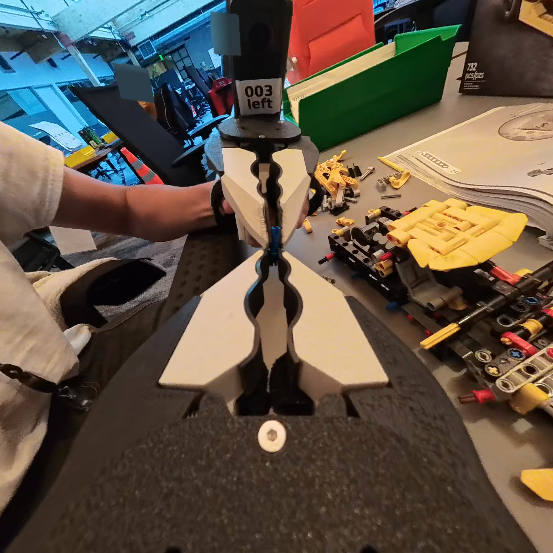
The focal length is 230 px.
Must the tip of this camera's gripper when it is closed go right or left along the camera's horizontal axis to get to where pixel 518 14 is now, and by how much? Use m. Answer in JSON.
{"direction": "right", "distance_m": 0.337}

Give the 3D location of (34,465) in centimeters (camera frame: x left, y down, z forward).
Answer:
(25.9, 20.3, 24.9)

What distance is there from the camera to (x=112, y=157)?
4.03 metres

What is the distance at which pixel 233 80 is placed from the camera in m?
0.19

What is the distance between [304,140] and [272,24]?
0.245 feet

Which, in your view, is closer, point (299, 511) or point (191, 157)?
point (299, 511)

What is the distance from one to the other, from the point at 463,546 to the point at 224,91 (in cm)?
338.8

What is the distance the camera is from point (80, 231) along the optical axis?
86.48 inches

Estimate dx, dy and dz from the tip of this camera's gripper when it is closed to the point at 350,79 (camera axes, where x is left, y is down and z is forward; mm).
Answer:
(-128, -322, 245)

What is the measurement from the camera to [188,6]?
467.4cm

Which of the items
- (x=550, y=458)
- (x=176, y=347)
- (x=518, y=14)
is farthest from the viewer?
(x=518, y=14)

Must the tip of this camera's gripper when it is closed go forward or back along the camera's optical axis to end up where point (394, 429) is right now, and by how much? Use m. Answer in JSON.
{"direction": "back", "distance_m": 0.098}

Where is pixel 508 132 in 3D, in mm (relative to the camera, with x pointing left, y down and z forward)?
(-305, -189, 305)

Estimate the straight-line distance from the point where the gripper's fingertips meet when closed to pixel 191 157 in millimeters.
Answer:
948

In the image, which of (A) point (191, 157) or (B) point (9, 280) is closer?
(B) point (9, 280)

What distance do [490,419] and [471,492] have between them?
0.422 ft

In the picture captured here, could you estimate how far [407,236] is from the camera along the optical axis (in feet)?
0.53

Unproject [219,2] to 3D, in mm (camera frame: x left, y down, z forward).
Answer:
(1159, -5620, 4753)

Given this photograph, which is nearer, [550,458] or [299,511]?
[299,511]

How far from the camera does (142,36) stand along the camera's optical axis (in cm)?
497.9

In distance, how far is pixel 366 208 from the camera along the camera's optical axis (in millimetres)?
306

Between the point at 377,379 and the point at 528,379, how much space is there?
0.379 feet

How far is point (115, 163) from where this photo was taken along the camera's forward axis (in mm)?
4031

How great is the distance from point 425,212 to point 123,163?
512.2cm

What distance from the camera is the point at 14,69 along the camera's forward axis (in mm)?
4439

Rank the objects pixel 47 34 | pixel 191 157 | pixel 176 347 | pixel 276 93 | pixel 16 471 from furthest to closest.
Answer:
pixel 47 34 > pixel 191 157 > pixel 16 471 > pixel 276 93 > pixel 176 347

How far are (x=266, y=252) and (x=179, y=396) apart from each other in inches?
3.24
